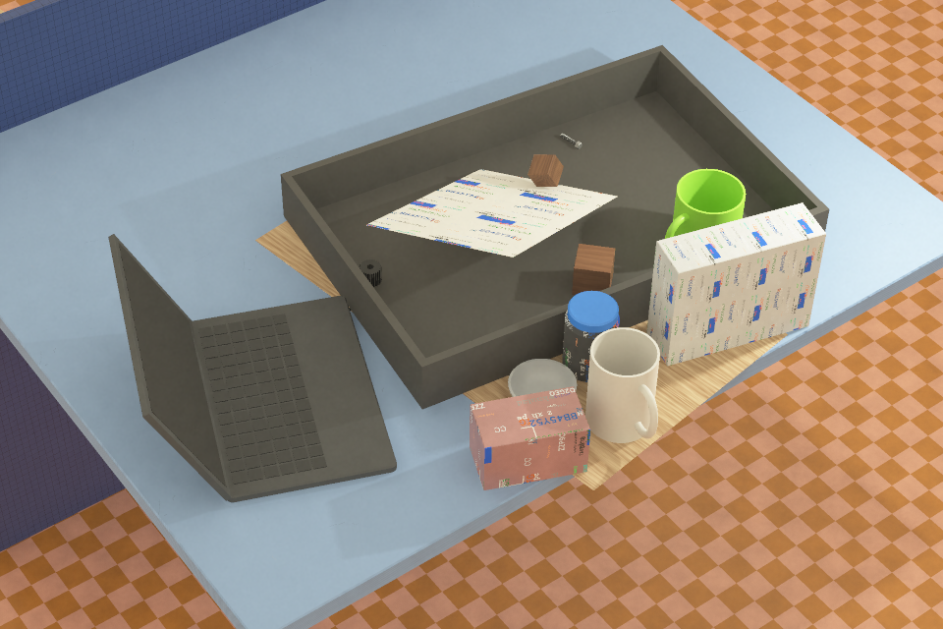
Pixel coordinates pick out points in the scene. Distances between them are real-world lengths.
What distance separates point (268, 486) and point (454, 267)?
0.439 metres

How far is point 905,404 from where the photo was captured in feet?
11.549

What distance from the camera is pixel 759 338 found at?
245.2 centimetres

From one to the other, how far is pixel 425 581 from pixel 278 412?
0.954 meters

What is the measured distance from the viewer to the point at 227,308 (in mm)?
2485

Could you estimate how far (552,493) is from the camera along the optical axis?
3.360m

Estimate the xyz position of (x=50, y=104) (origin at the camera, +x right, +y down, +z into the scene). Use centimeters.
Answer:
(-59.9, -29.8, 275.4)

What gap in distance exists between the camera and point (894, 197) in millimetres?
2654

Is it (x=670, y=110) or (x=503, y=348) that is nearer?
(x=503, y=348)

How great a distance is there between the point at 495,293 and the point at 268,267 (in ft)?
0.987

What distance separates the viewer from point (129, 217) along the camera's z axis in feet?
8.549

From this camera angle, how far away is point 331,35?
2.899 m

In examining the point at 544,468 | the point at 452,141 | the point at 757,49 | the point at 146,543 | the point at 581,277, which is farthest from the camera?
the point at 757,49

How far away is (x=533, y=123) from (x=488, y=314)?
0.370 meters

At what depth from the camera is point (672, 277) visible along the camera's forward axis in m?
2.329

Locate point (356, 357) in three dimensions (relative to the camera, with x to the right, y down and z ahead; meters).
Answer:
(-0.144, 0.053, 2.409)

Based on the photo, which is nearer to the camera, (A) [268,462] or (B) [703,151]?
(A) [268,462]

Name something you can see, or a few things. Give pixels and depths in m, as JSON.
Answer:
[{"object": "gear", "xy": [371, 271], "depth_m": 2.498}, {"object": "mug", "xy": [623, 385], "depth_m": 2.258}]
